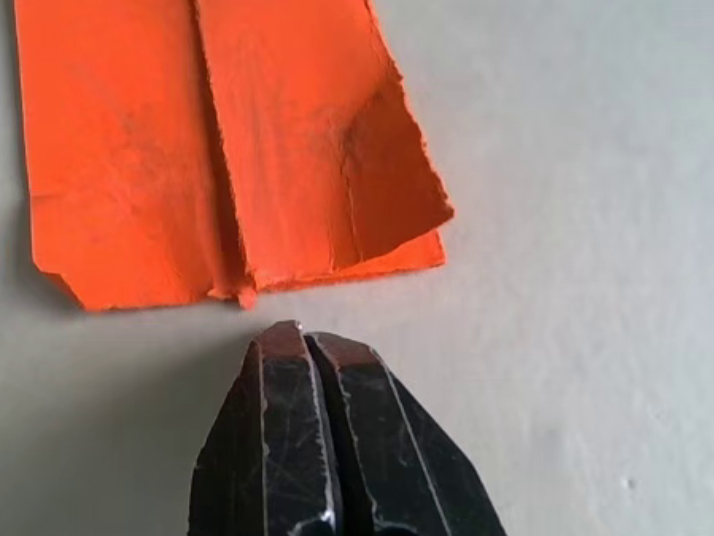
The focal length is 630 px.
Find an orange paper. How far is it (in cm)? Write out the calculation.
Location: (223, 137)
Endpoints: (24, 110), (402, 82)
Size in the image = √((402 − 24)² + (110 − 82)²) = 379 px
True size ≈ 7.5 cm
Depth = focal length × true size / size in the image = 630 × 7.5 / 379 = 12.5 cm
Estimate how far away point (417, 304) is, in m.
0.113
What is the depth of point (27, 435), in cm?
9.8
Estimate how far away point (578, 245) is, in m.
0.121
